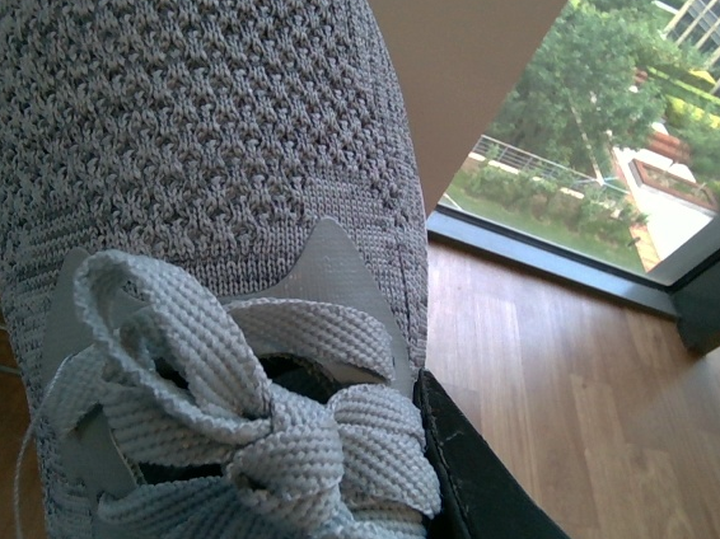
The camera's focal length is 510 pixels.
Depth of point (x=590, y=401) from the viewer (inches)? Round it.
Around 33 inches
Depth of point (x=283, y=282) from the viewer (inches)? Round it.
Around 3 inches
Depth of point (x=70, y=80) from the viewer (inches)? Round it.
Around 3 inches
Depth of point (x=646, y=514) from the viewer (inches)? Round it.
Around 29 inches
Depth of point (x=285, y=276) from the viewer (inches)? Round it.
Around 3 inches
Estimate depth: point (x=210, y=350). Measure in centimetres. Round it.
Around 6 centimetres
